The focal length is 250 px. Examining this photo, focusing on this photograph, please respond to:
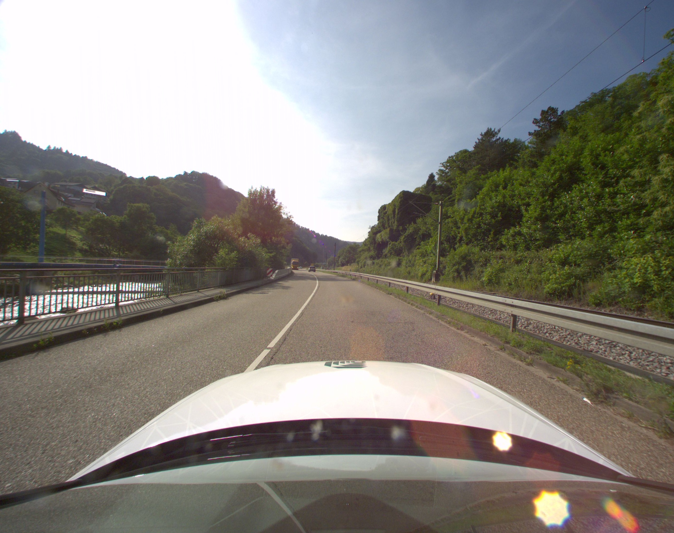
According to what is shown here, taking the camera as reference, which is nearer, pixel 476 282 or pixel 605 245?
pixel 605 245

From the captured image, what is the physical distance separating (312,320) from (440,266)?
20.0 m

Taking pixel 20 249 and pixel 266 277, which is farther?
pixel 20 249

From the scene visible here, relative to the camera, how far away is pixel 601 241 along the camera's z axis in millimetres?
10603

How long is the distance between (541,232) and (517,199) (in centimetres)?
537

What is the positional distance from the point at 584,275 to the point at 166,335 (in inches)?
588

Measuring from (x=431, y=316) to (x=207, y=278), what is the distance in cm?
1186

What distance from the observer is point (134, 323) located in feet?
22.1

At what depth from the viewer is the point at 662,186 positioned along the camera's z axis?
11.1 meters

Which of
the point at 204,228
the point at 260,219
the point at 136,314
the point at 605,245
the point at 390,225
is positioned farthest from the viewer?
the point at 390,225

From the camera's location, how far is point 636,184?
12.2 meters

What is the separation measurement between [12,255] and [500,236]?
94.0m

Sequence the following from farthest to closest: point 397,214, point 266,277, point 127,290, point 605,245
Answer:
point 397,214, point 266,277, point 605,245, point 127,290

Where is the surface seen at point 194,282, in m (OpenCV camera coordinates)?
(-7.33, 0.86, 12.55)

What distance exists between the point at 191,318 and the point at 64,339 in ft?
8.56

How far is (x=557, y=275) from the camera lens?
36.9 ft

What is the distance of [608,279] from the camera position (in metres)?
9.26

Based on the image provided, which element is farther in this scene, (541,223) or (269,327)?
(541,223)

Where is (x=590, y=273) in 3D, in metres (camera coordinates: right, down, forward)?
(10.28, 0.33, 10.42)

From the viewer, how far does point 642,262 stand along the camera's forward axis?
27.4ft

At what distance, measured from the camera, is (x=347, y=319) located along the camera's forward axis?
7256 millimetres

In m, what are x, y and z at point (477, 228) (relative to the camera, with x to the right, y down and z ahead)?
(11.42, -3.05, 21.18)

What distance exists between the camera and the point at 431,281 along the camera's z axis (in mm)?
24047
